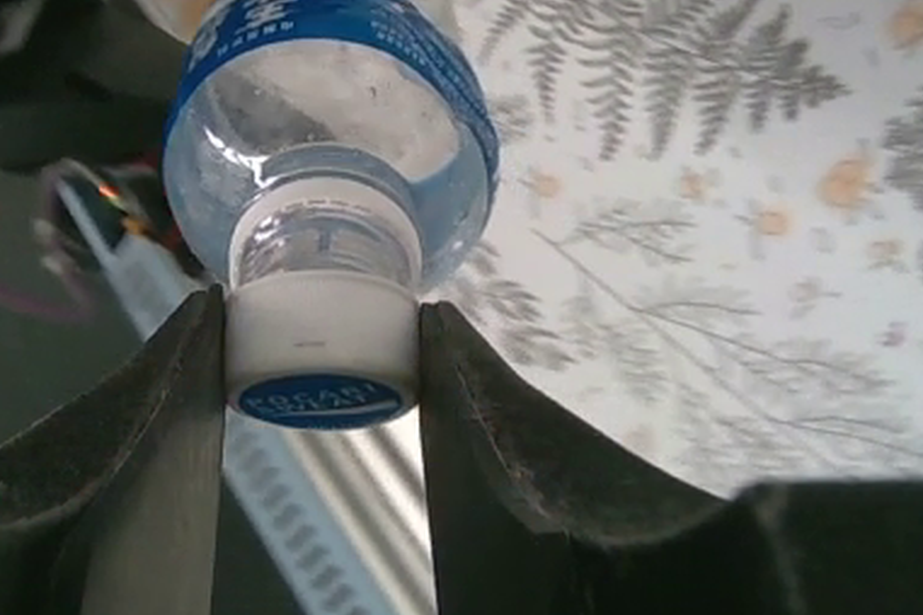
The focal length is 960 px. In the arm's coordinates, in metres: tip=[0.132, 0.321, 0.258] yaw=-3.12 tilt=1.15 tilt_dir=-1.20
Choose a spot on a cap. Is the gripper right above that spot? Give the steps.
Cap: pixel (320, 342)
Going straight down, the gripper lands at: (325, 314)
Error right in the picture: about 0.010 m
Error up in the picture: about -0.004 m
Picture right, in the arm's axes = (cos(yaw), sin(yaw)) = (cos(-3.12), sin(-3.12)) = (-1.000, -0.022)
Picture up, in the arm's axes = (-sin(yaw), cos(yaw)) = (0.022, -1.000)
Move = error right * picture right + error up * picture up = 0.010 * (-1.000, -0.022) + (-0.004) * (0.022, -1.000) = (-0.010, 0.004) m
Target = tip + move = (0.132, 0.321) + (-0.010, 0.004) = (0.122, 0.325) m
Length of the move = sqrt((-0.010)^2 + 0.004^2) = 0.011 m
Lined up (within 0.02 m)? 0.011 < 0.02, so yes
